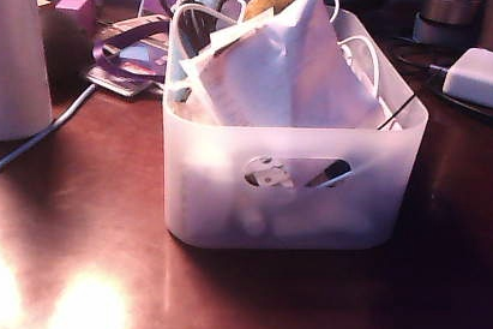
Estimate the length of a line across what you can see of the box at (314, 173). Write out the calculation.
True span: about 14.3 cm
Edge pixels: (164, 140), (403, 194)
Apparent span = sqrt((403 - 164)^2 + (194 - 140)^2) = 245 px
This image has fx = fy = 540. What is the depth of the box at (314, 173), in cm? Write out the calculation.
Depth = focal length * true span / apparent span = 540 * 14.3 / 245 = 31.5 cm
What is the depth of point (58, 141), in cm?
42.5
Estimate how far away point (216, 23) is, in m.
0.431
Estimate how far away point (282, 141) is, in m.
0.290
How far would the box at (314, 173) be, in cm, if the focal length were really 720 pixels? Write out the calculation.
Depth = focal length * true span / apparent span = 720 * 14.3 / 245 = 42.0 cm
